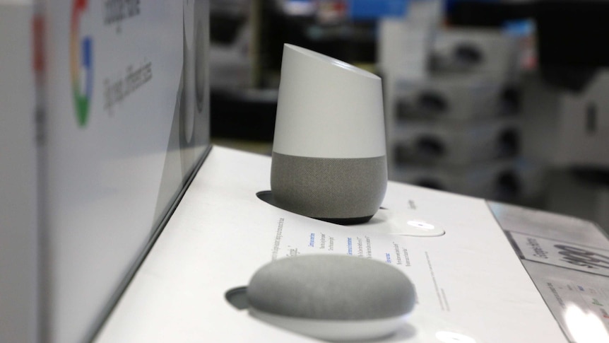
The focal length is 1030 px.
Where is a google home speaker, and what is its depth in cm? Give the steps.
Location: (328, 138)
Edges: (317, 52), (337, 222)
Apparent span = sqrt((337 - 317)^2 + (222 - 52)^2) = 171 px
True span: about 13.6 cm
Distance = focal length * true span / apparent span = 1030 * 13.6 / 171 = 81.9 cm
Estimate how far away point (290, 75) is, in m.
0.823
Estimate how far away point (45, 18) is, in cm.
54.3
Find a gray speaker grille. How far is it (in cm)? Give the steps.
Location: (330, 288)
Edges: (249, 286), (414, 291)
Apparent span = sqrt((414 - 249)^2 + (291 - 286)^2) = 165 px
True span: about 10.2 cm
Distance = focal length * true span / apparent span = 1030 * 10.2 / 165 = 63.7 cm
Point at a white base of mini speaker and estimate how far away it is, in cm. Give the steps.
Location: (334, 326)
Edges: (249, 312), (400, 326)
Apparent span = sqrt((400 - 249)^2 + (326 - 312)^2) = 152 px
True span: about 9.3 cm
Distance = focal length * true span / apparent span = 1030 * 9.3 / 152 = 63.0 cm
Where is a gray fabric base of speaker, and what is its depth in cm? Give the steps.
Location: (330, 187)
Edges: (270, 182), (385, 189)
Apparent span = sqrt((385 - 270)^2 + (189 - 182)^2) = 115 px
True span: about 9.2 cm
Distance = focal length * true span / apparent span = 1030 * 9.2 / 115 = 82.4 cm
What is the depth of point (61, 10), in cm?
55.4
